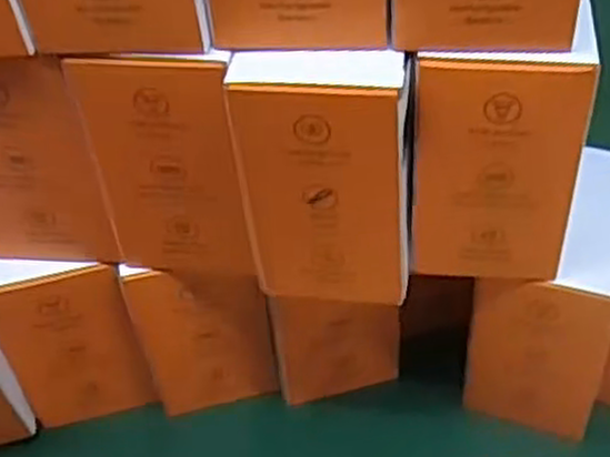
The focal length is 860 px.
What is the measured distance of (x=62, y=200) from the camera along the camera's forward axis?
37.3cm

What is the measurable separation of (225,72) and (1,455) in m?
0.259

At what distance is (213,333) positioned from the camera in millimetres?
428

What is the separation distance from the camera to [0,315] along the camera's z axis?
1.319 ft

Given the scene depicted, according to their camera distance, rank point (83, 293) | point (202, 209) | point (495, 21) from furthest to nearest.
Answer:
point (83, 293) → point (202, 209) → point (495, 21)

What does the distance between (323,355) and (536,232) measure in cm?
14.1

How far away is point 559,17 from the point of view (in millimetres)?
288

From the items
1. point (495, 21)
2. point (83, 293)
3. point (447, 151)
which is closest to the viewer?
point (495, 21)

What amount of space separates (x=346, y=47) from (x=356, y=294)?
10.9cm

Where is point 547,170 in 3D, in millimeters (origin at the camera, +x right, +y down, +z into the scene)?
(92, -22, 327)

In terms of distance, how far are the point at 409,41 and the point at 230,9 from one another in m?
0.063

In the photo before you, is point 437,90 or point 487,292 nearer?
point 437,90

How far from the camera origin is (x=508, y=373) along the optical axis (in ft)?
1.367

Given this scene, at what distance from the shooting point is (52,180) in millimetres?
365

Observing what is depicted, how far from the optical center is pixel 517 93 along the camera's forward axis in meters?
0.306

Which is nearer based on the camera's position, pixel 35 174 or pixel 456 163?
pixel 456 163

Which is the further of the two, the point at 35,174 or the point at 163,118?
the point at 35,174

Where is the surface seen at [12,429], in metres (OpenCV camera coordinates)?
(-0.146, 0.101, 0.436)

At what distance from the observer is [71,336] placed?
420 mm

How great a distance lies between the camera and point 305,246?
1.154 ft

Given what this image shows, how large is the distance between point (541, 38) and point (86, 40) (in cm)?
15.9

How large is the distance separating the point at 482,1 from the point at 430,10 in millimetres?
17

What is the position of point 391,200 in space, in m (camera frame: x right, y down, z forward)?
(0.033, -0.011, 0.324)
